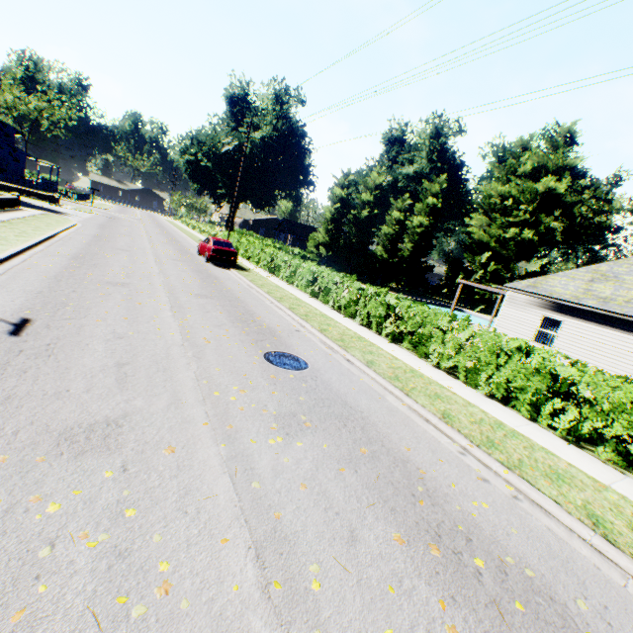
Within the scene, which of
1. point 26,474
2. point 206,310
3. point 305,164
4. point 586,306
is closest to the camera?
point 26,474

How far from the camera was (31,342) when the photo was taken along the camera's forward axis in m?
5.47

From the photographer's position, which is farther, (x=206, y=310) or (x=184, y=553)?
(x=206, y=310)

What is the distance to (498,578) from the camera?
11.1 feet

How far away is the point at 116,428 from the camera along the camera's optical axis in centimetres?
401

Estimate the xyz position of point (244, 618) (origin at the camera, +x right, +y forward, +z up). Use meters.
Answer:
(-0.55, 2.42, -2.31)

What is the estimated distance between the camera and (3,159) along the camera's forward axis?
52.1m

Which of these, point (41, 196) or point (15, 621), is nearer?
point (15, 621)

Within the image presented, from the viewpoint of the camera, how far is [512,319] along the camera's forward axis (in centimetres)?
1734

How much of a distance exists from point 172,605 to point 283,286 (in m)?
16.9

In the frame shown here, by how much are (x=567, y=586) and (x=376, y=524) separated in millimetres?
2185

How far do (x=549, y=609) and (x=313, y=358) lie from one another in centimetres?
607

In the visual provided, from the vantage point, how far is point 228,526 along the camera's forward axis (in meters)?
3.12

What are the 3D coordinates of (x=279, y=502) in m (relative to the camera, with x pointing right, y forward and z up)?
(-0.42, 3.56, -2.10)

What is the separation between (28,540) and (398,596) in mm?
3175

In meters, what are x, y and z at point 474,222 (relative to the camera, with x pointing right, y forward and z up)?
(22.23, 44.59, 13.31)

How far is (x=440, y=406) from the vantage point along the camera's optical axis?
23.7ft

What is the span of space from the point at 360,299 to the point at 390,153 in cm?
4778

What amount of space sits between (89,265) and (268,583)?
1283cm

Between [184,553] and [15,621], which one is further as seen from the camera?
[184,553]

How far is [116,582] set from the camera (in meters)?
2.43

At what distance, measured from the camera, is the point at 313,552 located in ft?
10.1

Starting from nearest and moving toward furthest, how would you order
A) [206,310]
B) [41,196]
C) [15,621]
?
[15,621], [206,310], [41,196]
